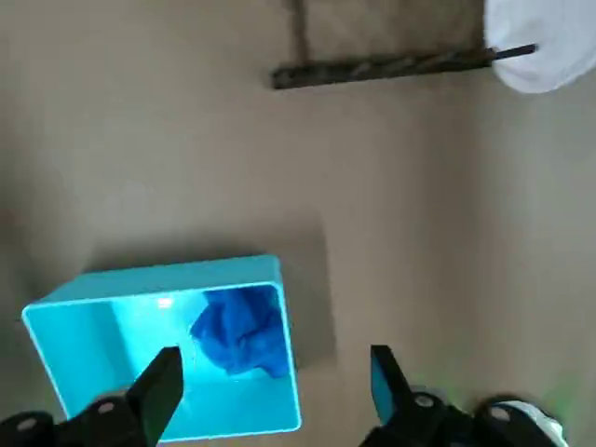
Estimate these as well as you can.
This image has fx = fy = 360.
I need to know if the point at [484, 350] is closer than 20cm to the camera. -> No.
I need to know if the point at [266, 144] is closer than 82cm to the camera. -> Yes.
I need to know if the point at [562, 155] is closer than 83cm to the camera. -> Yes.
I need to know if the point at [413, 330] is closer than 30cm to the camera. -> No.
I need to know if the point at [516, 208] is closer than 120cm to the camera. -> Yes.
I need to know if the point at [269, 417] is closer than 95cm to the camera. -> Yes.
